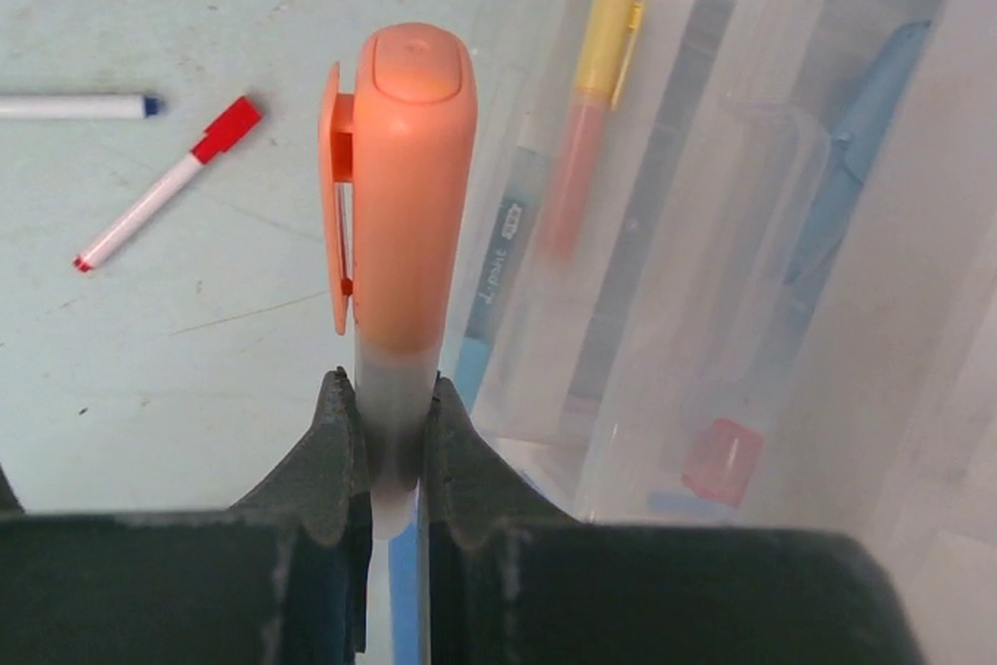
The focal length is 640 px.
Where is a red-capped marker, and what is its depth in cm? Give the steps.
Location: (233, 124)
Edge pixels: (79, 268), (254, 104)
Size in the image = sqrt((254 - 79)^2 + (268 - 104)^2) = 240 px
Physical size ≈ 10.5 cm
Depth = focal length * physical size / size in the image = 640 * 10.5 / 240 = 28.0 cm
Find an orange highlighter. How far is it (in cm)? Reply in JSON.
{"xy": [397, 127], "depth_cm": 6.8}
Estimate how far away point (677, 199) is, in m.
0.201
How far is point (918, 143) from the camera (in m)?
0.132
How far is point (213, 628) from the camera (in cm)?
3.0
